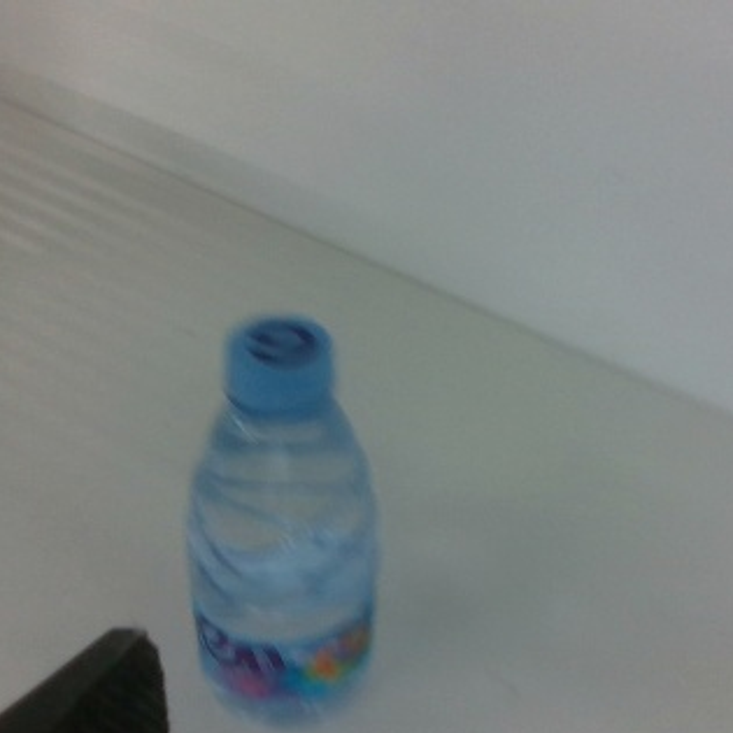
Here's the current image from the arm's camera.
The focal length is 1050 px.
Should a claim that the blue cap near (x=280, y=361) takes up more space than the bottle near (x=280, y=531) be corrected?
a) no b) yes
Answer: b
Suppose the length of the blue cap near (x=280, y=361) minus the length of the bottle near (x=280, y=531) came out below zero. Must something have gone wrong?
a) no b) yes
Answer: a
